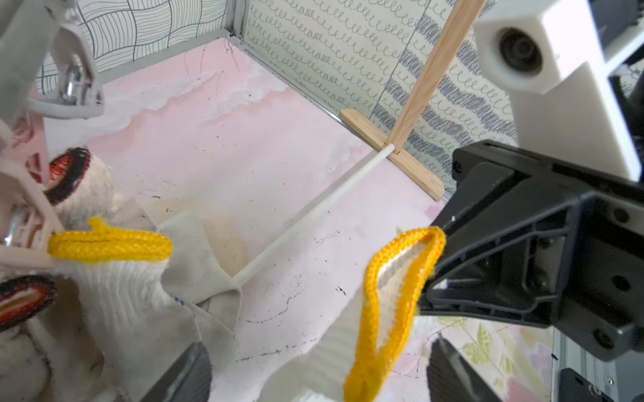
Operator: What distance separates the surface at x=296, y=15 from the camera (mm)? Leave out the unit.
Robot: 592
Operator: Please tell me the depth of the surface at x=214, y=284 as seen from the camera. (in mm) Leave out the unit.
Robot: 324
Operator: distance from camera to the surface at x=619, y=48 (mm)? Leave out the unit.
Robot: 118
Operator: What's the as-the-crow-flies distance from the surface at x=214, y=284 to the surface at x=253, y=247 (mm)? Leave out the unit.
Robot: 77
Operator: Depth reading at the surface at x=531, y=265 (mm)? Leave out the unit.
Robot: 153
